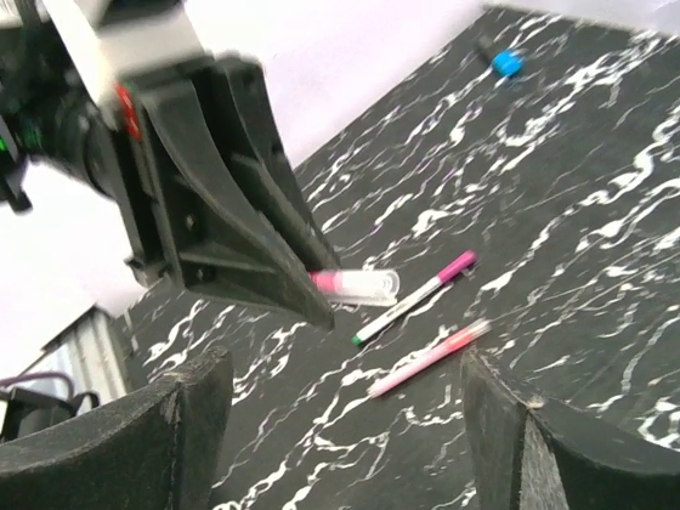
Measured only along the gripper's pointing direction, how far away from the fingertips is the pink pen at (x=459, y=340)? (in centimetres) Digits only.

18.3

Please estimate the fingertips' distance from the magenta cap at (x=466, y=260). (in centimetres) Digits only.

37.5

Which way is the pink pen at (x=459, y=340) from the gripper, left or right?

right

